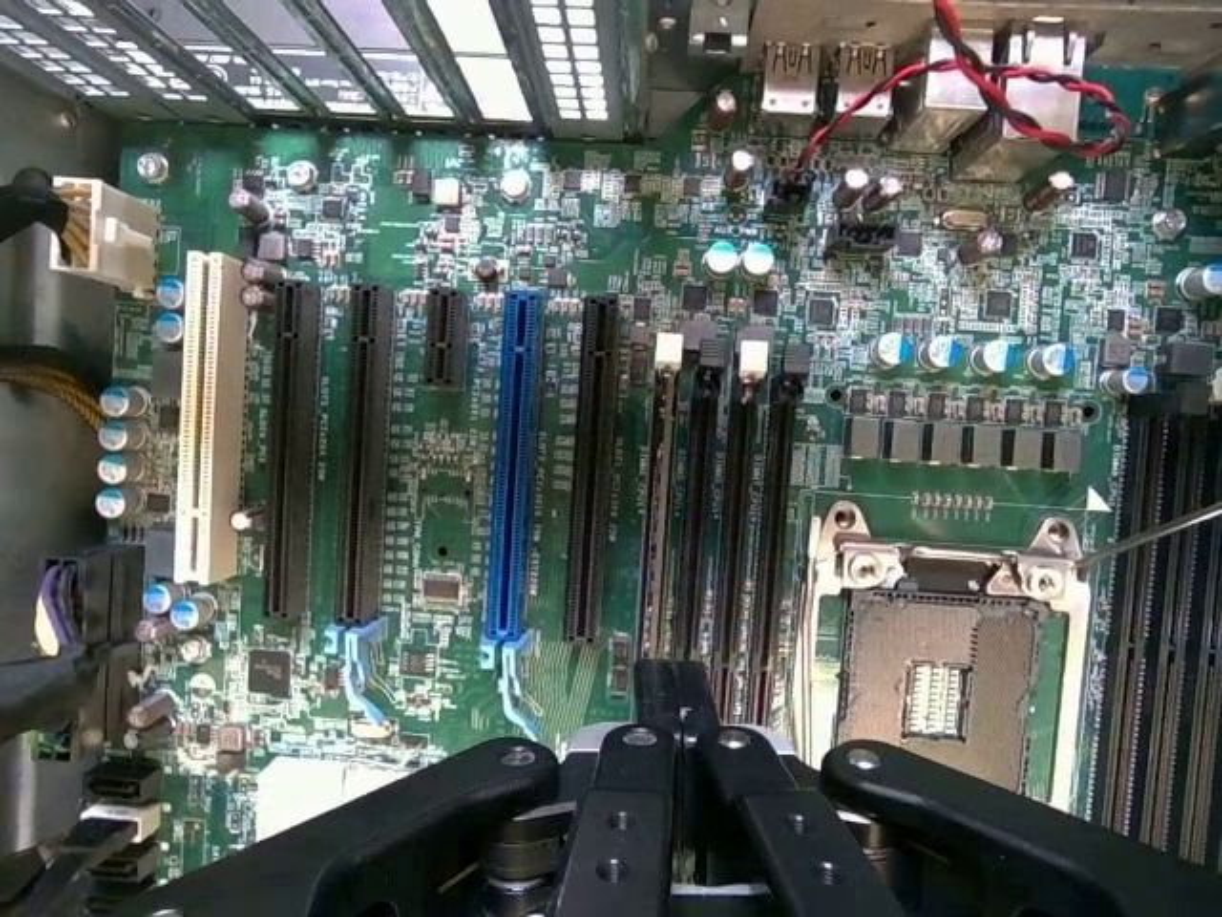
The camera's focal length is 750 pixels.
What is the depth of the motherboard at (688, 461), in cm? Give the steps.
Actual size ≈ 27.5 cm
Opposite edges: (99, 502), (1128, 431)
Size in pixels = √((1128 - 99)² + (502 - 431)²) = 1031 px
Depth = focal length × actual size / size in pixels = 750 × 27.5 / 1031 = 20.0 cm
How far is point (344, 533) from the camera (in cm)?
20.0
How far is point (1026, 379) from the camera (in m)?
0.197
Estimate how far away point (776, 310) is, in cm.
19.9
